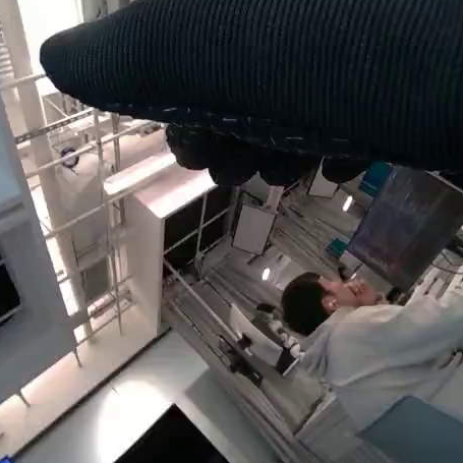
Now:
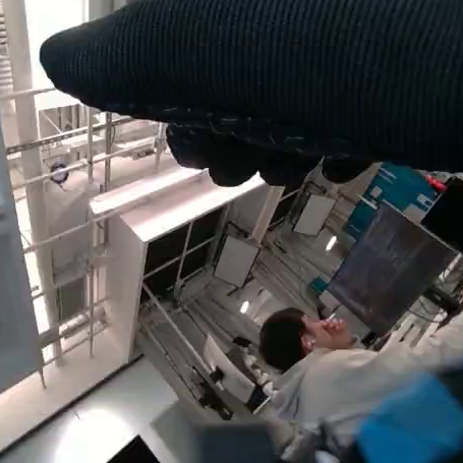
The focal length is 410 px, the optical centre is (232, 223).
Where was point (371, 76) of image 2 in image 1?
on the gripper
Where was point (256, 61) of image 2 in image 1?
on the gripper
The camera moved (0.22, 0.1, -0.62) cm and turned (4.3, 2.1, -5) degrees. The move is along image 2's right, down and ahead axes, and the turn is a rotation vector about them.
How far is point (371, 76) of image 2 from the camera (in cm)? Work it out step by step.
In image 1: it moves with the camera, so can't triangulate
Estimated depth ≈ 5.9 cm
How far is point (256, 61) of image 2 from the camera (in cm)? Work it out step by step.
In image 1: it moves with the camera, so can't triangulate
Estimated depth ≈ 6.5 cm
